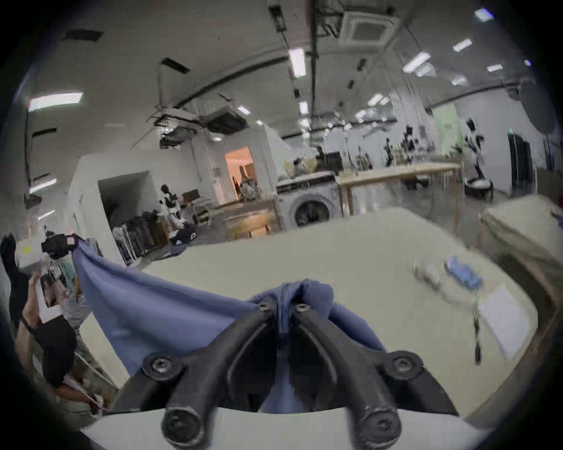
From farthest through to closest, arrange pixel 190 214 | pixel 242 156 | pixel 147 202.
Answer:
pixel 242 156 > pixel 190 214 > pixel 147 202

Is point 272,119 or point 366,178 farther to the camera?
point 272,119

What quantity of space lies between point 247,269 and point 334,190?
1.128m

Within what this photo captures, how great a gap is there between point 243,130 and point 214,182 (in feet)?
7.847

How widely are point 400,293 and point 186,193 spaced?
6.097m

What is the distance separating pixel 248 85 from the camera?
17.868 ft

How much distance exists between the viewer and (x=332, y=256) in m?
0.700

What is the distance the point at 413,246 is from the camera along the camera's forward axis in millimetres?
554

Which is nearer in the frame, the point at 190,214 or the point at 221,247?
the point at 221,247

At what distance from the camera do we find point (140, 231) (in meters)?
3.917

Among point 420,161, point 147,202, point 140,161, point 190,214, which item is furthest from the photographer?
point 190,214

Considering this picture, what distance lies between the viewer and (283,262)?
774 millimetres

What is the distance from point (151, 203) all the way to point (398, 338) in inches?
244.79

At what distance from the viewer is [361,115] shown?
21.254 feet

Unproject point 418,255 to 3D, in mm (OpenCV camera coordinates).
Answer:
(530, 118, 497)

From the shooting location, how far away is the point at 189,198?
5195 mm

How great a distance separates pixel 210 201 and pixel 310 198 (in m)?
5.260

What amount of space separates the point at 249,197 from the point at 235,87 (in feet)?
22.143

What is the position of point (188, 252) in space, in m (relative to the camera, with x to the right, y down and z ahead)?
(-0.753, 0.222, 1.215)

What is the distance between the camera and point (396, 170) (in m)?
1.572

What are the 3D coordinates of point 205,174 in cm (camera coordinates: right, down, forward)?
(-299.2, -198.7, 594.8)

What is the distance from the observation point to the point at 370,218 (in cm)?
95.1
